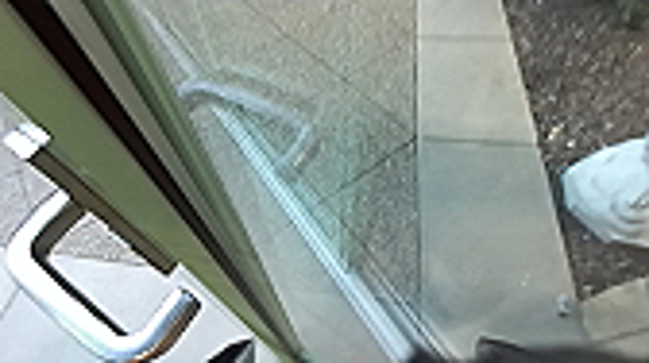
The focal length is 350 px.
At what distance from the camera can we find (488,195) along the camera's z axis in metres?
1.237

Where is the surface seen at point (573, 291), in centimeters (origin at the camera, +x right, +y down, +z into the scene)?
(78.4, 34.7, 109.2)

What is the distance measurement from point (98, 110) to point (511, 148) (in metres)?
1.376

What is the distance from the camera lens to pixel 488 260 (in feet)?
3.806

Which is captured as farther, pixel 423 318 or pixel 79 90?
pixel 423 318

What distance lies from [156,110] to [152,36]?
0.170ft

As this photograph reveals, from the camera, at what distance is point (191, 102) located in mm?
334

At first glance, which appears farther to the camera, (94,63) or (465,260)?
(465,260)

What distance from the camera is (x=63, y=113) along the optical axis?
16.9cm

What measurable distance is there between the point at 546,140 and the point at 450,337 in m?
0.786

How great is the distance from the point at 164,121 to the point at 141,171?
0.037 m

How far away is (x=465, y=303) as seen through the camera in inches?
44.32

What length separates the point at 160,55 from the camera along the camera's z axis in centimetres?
24.4

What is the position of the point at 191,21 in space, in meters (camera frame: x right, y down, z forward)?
(-0.112, -0.136, 0.295)

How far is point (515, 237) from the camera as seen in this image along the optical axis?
1.179 meters

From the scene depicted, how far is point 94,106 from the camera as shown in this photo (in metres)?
0.176

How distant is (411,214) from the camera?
119.2 cm

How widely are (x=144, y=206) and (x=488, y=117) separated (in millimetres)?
1344

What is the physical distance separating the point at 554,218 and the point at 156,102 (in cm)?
130.8

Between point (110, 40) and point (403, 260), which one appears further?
point (403, 260)

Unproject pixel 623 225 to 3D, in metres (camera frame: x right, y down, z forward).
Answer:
(0.846, 0.126, 0.981)
